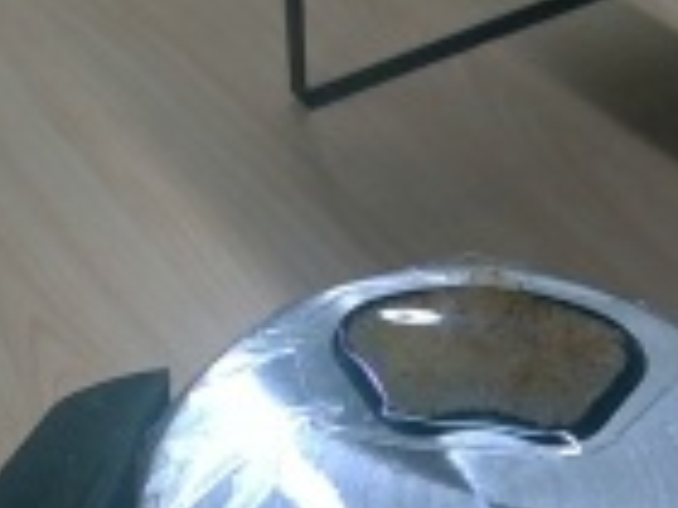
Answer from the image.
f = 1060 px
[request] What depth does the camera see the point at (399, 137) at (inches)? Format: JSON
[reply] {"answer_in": 25.0}
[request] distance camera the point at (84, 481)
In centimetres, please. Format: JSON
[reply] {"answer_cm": 8.4}
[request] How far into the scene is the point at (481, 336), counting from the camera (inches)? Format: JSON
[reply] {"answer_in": 4.0}
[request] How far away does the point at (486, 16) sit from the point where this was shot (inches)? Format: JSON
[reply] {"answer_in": 29.0}
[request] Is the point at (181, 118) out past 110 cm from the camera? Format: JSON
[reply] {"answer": false}
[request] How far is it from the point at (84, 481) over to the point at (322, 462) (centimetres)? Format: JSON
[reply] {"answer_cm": 2.0}
